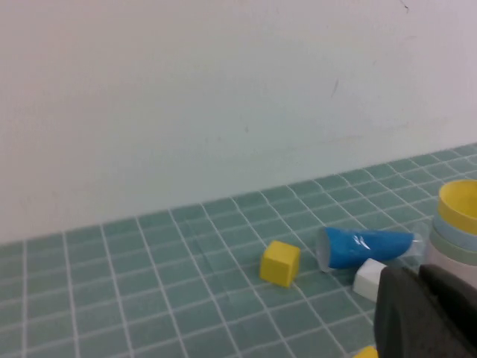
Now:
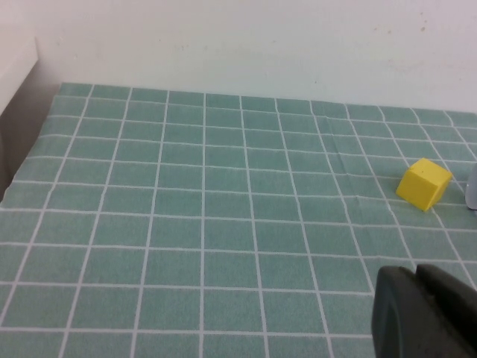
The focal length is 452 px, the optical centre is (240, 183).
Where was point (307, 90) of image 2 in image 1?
[164, 200]
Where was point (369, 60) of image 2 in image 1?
[209, 161]
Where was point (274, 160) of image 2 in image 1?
[144, 280]
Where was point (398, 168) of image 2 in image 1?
[258, 252]
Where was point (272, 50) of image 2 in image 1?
[119, 176]
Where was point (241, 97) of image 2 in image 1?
[100, 226]
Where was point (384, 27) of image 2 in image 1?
[212, 133]
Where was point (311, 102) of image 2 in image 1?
[170, 211]
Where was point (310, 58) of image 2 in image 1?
[157, 173]
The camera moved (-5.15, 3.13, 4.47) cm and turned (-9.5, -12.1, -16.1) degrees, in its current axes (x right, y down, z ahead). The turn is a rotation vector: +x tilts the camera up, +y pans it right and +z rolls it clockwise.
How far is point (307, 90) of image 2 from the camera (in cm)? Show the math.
In image 1: (164, 200)
Lens distortion: small
Without the rotation = (164, 200) rotated by (9.5, 12.1, 16.1) degrees = (268, 117)
Shift in x = 268 − 307 = -39 px
Pixels from centre = 268 − 240 = 28 px
Depth = (focal length × move right − pixels from centre × move ahead) / shift = (452 × (-5.15) − 28 × 4.47) / (-39) = (-2327.8 − 125.16) / (-39) = -2452.96 / (-39) = 62.9 cm
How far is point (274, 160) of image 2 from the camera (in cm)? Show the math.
In image 1: (144, 280)
Lens distortion: small
Without the rotation = (144, 280) rotated by (9.5, 12.1, 16.1) degrees = (229, 187)
Shift in x = 229 − 274 = -45 px
Pixels from centre = 229 − 240 = -11 px
Depth = (focal length × move right − pixels from centre × move ahead) / shift = (452 × (-5.15) − (-11) × 4.47) / (-45) = (-2327.8 − (-49.17)) / (-45) = -2278.63 / (-45) = 50.6 cm
